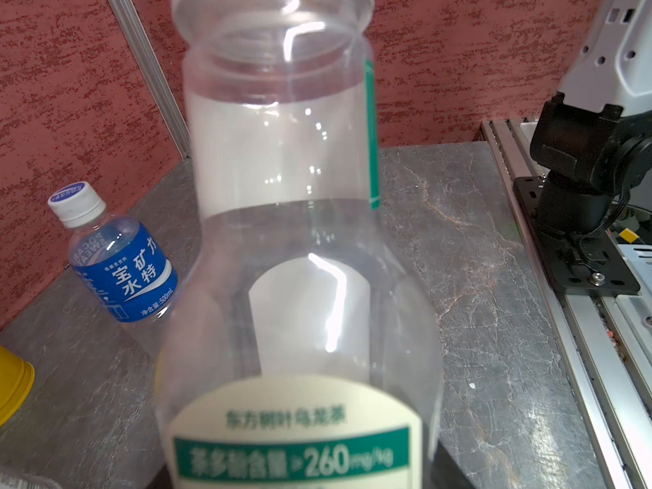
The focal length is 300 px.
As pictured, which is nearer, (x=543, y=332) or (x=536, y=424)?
(x=536, y=424)

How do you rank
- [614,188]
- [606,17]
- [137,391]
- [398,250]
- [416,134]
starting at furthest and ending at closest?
[416,134] → [398,250] → [137,391] → [614,188] → [606,17]

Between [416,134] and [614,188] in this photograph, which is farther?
[416,134]

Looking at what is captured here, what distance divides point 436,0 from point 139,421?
0.72 m

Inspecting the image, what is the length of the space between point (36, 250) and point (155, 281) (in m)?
0.41

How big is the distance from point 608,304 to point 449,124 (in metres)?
0.45

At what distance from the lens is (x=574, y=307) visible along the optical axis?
1.045ft

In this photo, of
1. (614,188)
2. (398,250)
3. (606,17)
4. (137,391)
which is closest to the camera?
(606,17)

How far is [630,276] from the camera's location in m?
0.33

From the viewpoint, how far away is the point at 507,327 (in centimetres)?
31.5

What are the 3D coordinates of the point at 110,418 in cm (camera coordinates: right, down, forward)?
(-22.6, 17.1, 30.2)

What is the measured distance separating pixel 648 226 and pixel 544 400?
0.834ft

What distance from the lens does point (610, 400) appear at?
0.26 meters

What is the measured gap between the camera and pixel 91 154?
0.57 metres

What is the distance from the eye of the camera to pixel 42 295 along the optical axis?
18.10 inches

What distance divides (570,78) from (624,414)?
26.9cm

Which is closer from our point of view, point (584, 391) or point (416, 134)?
point (584, 391)

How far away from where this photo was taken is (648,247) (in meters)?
0.35

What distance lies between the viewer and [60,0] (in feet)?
1.63

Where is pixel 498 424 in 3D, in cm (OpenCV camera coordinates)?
(14.1, 13.9, 25.8)

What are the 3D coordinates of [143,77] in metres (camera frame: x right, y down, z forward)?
(-0.439, -0.375, 0.672)

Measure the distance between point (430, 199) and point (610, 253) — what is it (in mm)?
214

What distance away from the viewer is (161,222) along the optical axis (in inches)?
22.01
